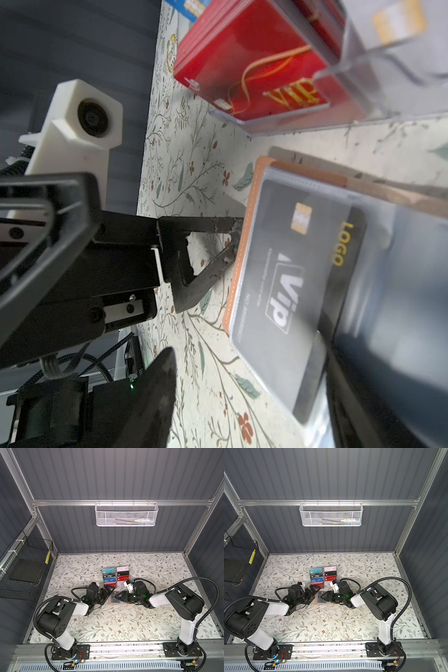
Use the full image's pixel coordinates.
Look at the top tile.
1. For this frame, decide whether the end effector is aligned with the black card at column 295, row 279 to within 4.9 centimetres. Reply YES or NO.
YES.
2. gripper pushed 4 centimetres where it points... still short of the black card at column 295, row 279? Reply YES or NO.
NO.
